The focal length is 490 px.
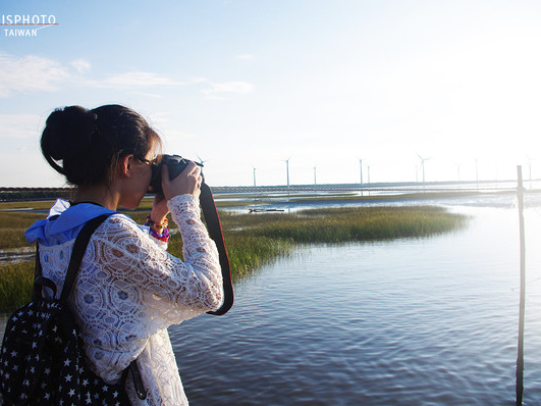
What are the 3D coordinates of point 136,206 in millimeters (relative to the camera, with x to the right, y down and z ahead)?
(-498, 13, 1794)

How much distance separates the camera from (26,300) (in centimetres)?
971

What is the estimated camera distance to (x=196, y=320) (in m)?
9.03

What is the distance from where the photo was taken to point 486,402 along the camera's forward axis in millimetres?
5397

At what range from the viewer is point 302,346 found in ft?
24.0

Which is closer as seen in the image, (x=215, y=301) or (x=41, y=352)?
(x=41, y=352)

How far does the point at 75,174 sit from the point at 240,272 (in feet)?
36.9

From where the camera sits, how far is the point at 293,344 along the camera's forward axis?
742 centimetres

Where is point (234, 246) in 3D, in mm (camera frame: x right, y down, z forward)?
(-1153, 1399, 15713)

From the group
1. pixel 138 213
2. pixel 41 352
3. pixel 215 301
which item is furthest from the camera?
pixel 138 213

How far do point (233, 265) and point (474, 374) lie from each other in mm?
7628

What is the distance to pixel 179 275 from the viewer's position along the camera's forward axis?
5.02 feet

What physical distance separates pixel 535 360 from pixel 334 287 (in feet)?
17.0

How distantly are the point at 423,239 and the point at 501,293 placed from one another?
371 inches

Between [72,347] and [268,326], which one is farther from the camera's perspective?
[268,326]

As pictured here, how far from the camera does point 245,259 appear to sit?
13.8 meters

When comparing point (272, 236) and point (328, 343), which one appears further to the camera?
point (272, 236)

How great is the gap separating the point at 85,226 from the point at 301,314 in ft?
26.0

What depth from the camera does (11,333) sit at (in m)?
1.39

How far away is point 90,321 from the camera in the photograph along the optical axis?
4.80 feet

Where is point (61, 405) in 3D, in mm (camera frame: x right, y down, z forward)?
(-587, 568, 1356)

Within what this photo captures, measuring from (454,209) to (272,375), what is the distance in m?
34.8

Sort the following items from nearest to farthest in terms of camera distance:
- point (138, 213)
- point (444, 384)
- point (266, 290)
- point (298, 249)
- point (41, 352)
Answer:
point (41, 352)
point (444, 384)
point (266, 290)
point (298, 249)
point (138, 213)
